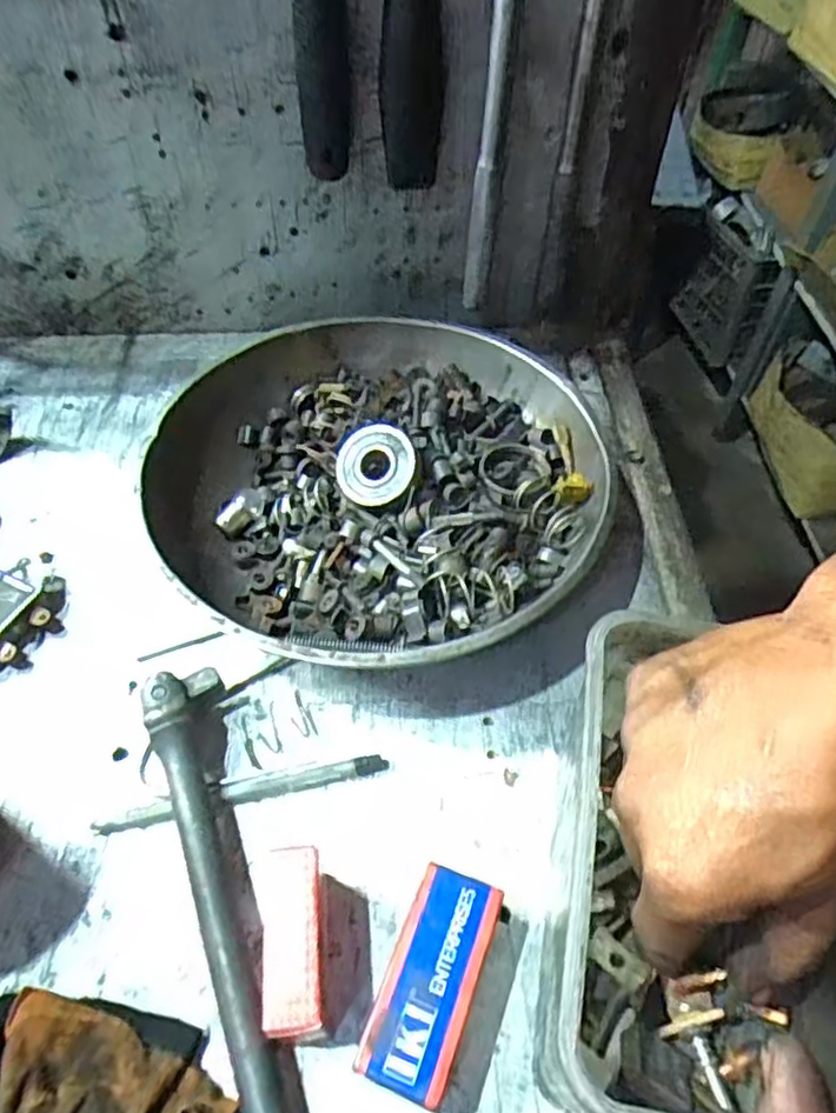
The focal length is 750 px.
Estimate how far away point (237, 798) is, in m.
0.341
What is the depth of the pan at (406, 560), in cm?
42.3
